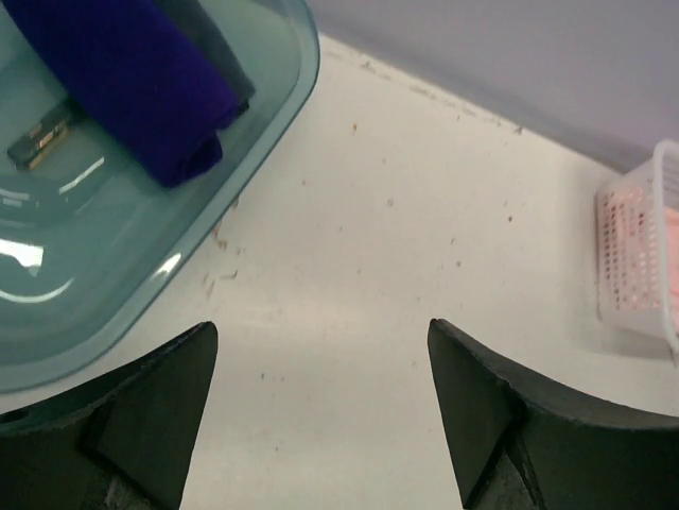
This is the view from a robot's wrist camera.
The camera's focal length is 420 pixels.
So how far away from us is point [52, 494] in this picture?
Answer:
6.3 centimeters.
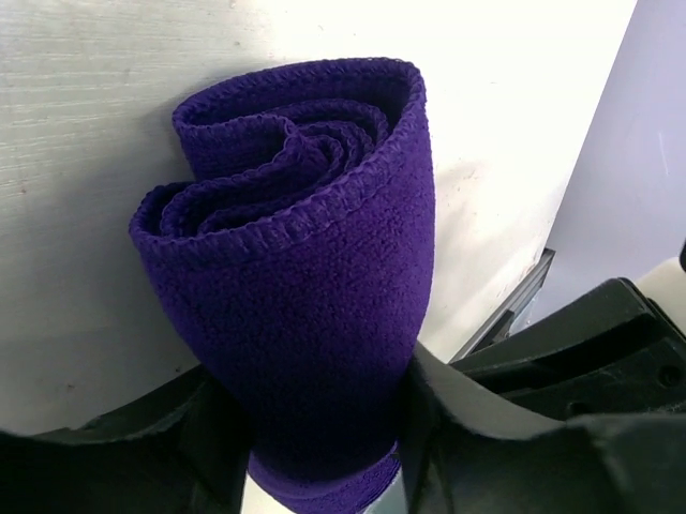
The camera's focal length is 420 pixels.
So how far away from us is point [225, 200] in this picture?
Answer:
9.2 centimeters.
